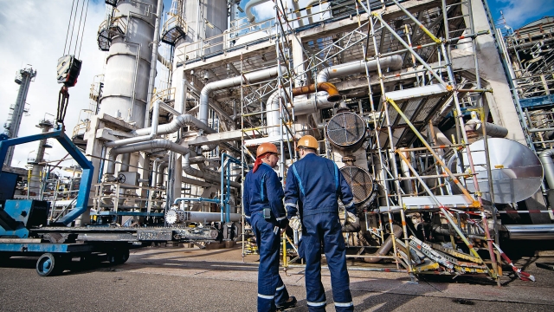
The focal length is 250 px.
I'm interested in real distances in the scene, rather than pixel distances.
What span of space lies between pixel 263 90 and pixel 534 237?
10246 mm

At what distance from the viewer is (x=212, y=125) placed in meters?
14.4

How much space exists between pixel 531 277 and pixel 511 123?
19.4 ft

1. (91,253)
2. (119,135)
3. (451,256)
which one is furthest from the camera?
(119,135)

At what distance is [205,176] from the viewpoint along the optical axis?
1198 centimetres

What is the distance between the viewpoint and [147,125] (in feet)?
55.1

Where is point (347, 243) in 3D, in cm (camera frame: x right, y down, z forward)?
(168, 207, 592)

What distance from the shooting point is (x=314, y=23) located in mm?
9422

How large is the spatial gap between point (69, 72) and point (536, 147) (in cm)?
1563

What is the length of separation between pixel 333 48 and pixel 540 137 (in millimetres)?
8479

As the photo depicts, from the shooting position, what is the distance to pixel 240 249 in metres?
8.16

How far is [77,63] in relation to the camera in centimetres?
579

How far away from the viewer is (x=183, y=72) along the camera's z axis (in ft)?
38.9

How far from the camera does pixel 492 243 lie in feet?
11.7

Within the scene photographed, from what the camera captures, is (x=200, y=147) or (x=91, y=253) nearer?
(x=91, y=253)

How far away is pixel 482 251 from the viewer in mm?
5438

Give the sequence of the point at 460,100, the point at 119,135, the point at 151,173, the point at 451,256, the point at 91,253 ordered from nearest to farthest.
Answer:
the point at 451,256 < the point at 91,253 < the point at 460,100 < the point at 119,135 < the point at 151,173

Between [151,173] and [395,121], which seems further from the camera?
[151,173]

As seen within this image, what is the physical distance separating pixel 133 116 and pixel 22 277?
47.3ft

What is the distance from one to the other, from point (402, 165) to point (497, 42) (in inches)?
226

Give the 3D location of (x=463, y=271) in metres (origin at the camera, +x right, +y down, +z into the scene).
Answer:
(2.54, 1.57, 3.39)

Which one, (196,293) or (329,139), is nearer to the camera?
(196,293)

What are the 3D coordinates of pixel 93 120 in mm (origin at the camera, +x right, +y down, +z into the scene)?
(-7911, -1508, 10719)
